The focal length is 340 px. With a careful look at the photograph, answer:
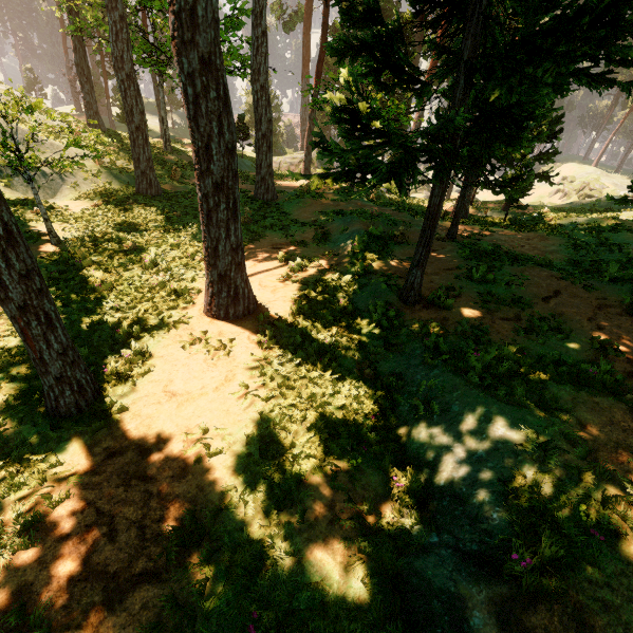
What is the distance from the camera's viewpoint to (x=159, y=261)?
11.7 m

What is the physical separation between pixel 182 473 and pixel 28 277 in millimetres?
3665

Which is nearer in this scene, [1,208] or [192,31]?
[1,208]

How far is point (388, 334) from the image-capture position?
820 cm

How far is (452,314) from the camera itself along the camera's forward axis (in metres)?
8.66

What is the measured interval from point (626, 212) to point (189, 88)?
26727 millimetres

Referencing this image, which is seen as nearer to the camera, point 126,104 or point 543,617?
point 543,617

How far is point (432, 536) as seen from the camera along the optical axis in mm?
4410

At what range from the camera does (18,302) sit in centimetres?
504

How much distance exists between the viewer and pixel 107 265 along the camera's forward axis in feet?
37.4

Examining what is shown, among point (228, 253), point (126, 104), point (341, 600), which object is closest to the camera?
point (341, 600)

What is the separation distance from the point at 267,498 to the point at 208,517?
0.81 metres

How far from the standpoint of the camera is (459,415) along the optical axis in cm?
563

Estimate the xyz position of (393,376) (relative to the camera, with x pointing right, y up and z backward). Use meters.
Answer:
(1.58, -1.22, -6.88)

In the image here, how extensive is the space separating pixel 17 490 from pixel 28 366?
3.18 m

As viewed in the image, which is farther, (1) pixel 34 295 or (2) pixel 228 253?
(2) pixel 228 253

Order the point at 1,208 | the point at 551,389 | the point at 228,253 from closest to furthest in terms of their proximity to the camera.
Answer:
the point at 1,208, the point at 551,389, the point at 228,253

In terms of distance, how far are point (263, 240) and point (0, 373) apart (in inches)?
372

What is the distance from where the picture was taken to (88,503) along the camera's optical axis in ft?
16.1

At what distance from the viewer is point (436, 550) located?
13.9 feet

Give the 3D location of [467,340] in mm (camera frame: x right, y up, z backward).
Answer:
(3337, -528, -7396)

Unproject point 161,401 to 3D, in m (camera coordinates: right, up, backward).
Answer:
(-2.98, -1.62, -6.57)

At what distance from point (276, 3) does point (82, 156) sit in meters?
54.3
